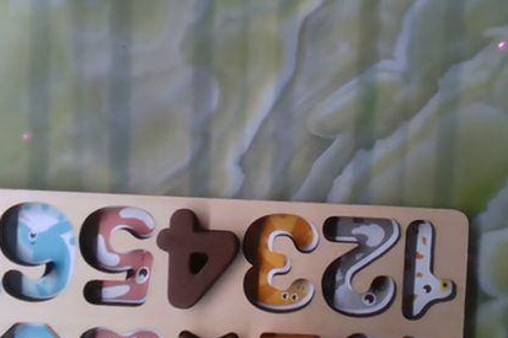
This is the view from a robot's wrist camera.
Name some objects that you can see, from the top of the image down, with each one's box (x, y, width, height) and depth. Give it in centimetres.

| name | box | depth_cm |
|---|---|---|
| red number eight piece | [80, 206, 75, 99] | 27.3 |
| brown number four piece | [157, 209, 82, 100] | 26.6 |

